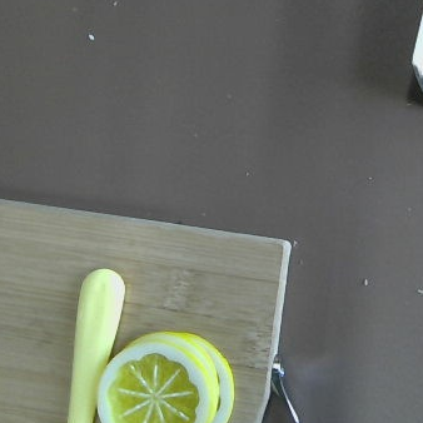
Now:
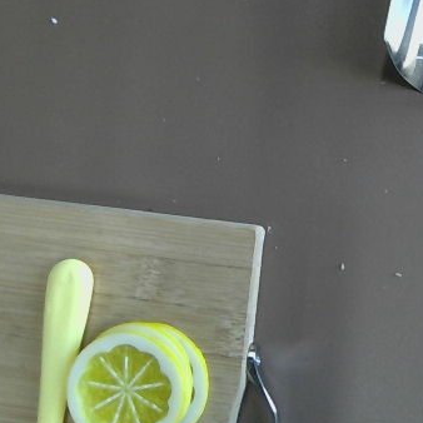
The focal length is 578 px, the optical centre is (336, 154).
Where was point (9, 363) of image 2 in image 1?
[40, 369]
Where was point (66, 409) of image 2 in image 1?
[96, 415]
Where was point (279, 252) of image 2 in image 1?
[304, 266]
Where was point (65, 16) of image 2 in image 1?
[102, 33]
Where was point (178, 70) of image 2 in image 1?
[210, 88]
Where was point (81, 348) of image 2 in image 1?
[112, 356]
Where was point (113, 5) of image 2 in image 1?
[148, 23]
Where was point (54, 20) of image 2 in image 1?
[91, 37]
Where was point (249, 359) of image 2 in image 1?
[274, 371]
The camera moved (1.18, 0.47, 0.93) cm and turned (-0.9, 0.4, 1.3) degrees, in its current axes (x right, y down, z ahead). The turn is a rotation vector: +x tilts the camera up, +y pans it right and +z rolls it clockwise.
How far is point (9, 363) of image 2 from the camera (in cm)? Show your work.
Match in image 1: (40, 369)
Lens distortion: small
Without the rotation = (40, 369) rotated by (0.9, -0.4, -1.3) degrees = (41, 366)
Parallax in x = 41 − 9 = 32 px
Pixels from centre = 41 − 336 = -295 px
Depth = (focal length × move right − pixels from centre × move ahead) / parallax = (578 × 1.18 − (-295) × 0.93) / 32 = (682.04 − (-274.35)) / 32 = 956.39 / 32 = 29.9 cm
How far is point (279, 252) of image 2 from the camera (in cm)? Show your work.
Match in image 1: (304, 266)
Lens distortion: small
Without the rotation = (304, 266) rotated by (0.9, -0.4, -1.3) degrees = (302, 257)
Parallax in x = 302 − 279 = 23 px
Pixels from centre = 302 − 336 = -34 px
Depth = (focal length × move right − pixels from centre × move ahead) / parallax = (578 × 1.18 − (-34) × 0.93) / 23 = (682.04 − (-31.62)) / 23 = 713.66 / 23 = 31.0 cm
